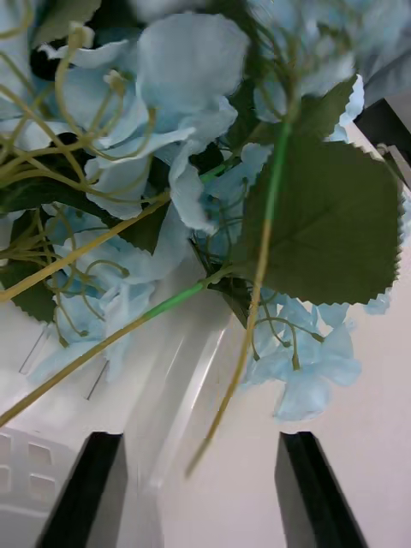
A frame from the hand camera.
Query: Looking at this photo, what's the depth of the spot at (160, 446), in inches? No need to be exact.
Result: 10 inches
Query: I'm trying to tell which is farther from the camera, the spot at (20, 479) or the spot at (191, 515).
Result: The spot at (191, 515)
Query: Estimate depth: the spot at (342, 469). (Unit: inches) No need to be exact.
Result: 15 inches
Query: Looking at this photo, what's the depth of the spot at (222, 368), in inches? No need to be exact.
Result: 13 inches
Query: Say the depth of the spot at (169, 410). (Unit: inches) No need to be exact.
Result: 11 inches
